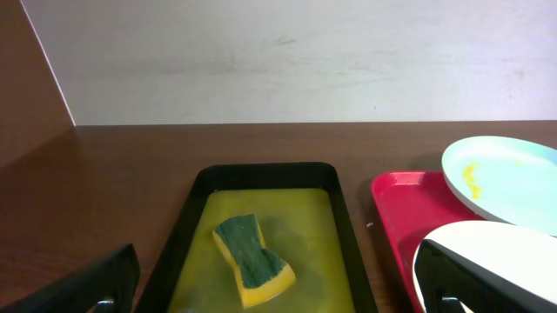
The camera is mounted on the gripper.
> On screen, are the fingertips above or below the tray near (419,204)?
below
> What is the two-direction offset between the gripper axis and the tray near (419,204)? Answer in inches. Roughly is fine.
7 in to the right, 6 in down
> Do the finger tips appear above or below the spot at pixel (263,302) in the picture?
above
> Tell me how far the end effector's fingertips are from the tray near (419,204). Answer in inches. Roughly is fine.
13 in
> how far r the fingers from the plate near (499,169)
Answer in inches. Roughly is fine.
17 in
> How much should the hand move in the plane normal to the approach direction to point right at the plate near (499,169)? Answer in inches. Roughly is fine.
12 in to the right, 5 in down
